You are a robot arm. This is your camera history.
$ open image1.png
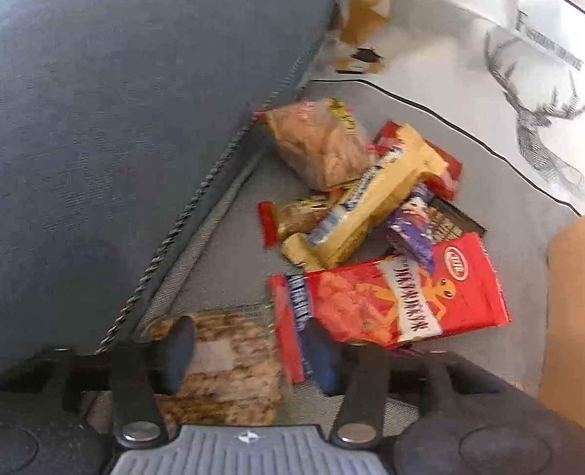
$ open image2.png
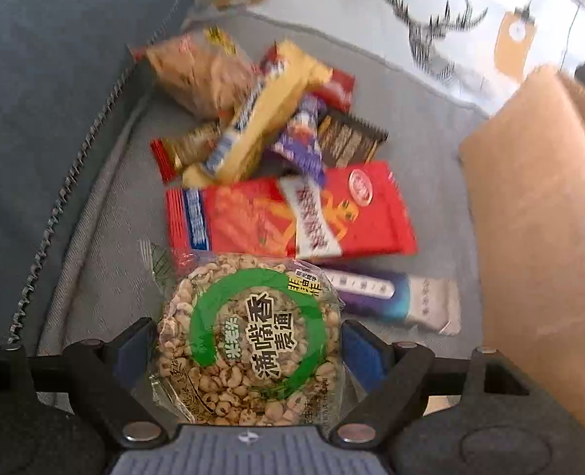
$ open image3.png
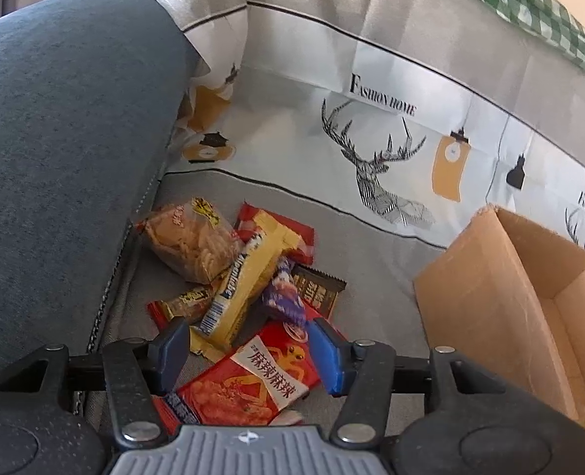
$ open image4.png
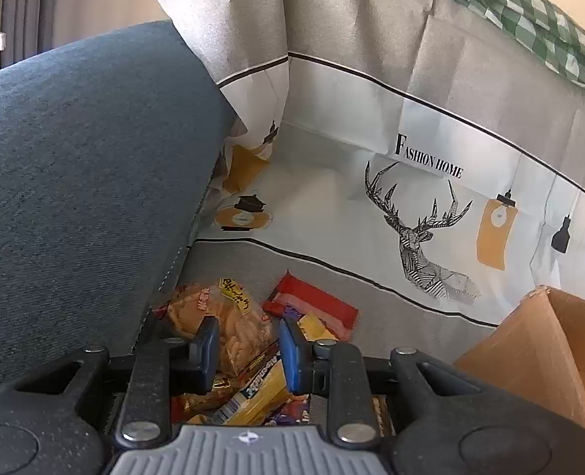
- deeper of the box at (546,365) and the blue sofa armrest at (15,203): The box.
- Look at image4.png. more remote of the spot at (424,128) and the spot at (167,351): The spot at (424,128).
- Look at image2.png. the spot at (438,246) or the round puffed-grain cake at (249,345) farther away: The spot at (438,246).
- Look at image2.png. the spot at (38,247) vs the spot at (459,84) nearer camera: The spot at (38,247).
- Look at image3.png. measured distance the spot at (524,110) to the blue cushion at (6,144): 73.5 centimetres.
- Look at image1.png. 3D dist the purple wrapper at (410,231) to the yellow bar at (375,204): 2.9 centimetres.
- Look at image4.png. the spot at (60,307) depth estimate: 11.2 centimetres.
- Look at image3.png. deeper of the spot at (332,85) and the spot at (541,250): The spot at (332,85).
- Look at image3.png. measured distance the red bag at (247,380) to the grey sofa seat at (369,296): 17.0 centimetres.
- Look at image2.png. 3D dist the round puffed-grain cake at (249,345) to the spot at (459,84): 39.7 centimetres.
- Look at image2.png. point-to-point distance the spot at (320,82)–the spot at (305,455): 22.2 centimetres.
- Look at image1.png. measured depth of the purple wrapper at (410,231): 21.3 centimetres.
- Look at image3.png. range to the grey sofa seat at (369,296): 35.7 centimetres.
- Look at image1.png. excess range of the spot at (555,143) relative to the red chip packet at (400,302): 16.9 centimetres.
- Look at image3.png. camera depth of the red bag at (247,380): 23.0 centimetres.
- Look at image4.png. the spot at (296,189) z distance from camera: 45.4 centimetres.
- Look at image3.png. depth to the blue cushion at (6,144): 11.3 centimetres.
